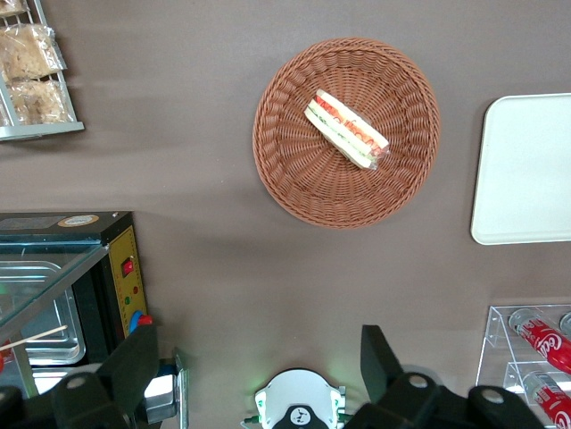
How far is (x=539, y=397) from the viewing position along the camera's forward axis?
24.68 inches

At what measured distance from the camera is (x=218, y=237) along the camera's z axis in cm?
65.0

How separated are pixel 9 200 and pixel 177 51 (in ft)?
1.35

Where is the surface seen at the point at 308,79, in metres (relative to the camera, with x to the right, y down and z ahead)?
(0.032, -0.222, 0.552)

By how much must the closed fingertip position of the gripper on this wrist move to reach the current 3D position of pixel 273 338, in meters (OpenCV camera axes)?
(-0.018, 0.196, 0.559)

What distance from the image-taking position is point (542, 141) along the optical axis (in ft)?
1.96

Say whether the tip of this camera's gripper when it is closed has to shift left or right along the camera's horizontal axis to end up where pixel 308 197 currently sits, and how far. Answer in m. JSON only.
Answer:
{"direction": "right", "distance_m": 0.047}

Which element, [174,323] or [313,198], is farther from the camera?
[174,323]

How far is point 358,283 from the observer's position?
683mm

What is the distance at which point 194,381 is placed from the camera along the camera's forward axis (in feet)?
2.48

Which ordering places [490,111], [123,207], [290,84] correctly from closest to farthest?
[290,84]
[490,111]
[123,207]

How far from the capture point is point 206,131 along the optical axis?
590 mm

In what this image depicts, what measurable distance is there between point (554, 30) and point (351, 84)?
32.8cm

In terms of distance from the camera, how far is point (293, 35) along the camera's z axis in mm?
544

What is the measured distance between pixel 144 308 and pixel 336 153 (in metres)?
0.47

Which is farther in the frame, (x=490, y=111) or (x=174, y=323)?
(x=174, y=323)

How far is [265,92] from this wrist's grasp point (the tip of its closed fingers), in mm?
424

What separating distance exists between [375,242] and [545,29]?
0.43 m

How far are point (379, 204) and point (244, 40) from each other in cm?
34.7

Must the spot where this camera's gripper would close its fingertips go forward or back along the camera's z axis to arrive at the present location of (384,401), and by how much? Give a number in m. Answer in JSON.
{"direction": "back", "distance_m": 0.069}

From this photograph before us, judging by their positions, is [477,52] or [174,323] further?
[174,323]

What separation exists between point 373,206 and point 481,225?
22.2 cm

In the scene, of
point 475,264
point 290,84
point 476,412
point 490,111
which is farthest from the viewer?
point 475,264

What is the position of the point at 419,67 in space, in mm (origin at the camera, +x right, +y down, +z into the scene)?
(214, -246, 560)

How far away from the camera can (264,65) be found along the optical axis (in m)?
0.56

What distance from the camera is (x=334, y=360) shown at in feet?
2.43

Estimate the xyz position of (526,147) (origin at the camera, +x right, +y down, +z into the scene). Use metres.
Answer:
(0.416, -0.125, 0.598)
